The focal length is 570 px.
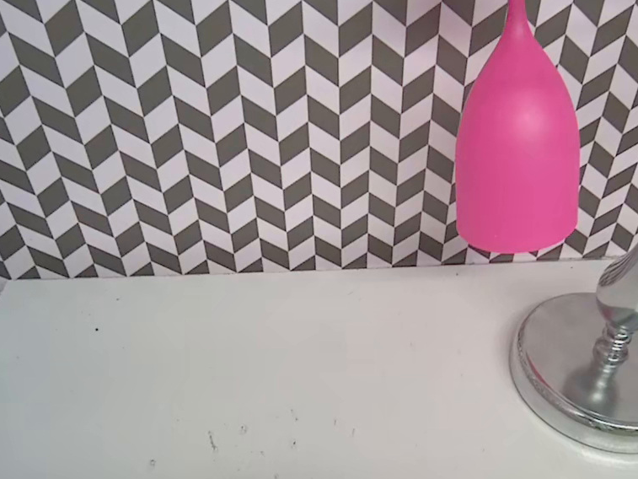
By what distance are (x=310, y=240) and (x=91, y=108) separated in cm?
20.0

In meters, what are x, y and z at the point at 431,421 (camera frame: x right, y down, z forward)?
(0.086, 0.128, 0.403)

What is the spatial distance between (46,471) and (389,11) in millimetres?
386

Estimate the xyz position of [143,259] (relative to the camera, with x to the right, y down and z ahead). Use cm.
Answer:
(-15.7, 2.3, 54.1)

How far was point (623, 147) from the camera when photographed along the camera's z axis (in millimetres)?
501

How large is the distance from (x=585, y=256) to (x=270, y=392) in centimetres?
34.6

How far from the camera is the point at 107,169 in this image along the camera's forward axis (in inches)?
19.57

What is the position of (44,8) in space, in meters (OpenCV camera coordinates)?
(-0.183, -0.141, 0.439)

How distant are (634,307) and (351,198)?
24.6cm

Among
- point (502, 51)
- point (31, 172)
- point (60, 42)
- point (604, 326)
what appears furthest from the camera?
point (31, 172)

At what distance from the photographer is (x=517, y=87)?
333 millimetres

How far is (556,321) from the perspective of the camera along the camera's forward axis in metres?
0.447

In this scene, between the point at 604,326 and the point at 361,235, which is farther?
the point at 361,235

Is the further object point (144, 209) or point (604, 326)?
point (144, 209)

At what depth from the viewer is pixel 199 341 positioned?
1.570 ft

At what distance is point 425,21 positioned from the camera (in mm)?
443

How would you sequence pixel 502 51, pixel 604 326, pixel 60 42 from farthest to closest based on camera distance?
1. pixel 60 42
2. pixel 604 326
3. pixel 502 51

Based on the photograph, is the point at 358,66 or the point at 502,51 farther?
the point at 358,66

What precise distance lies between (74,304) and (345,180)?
260 millimetres

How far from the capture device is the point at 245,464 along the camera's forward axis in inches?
14.89

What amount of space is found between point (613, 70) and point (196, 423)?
0.418 meters

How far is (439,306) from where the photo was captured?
1.658ft

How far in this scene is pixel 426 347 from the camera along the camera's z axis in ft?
1.525
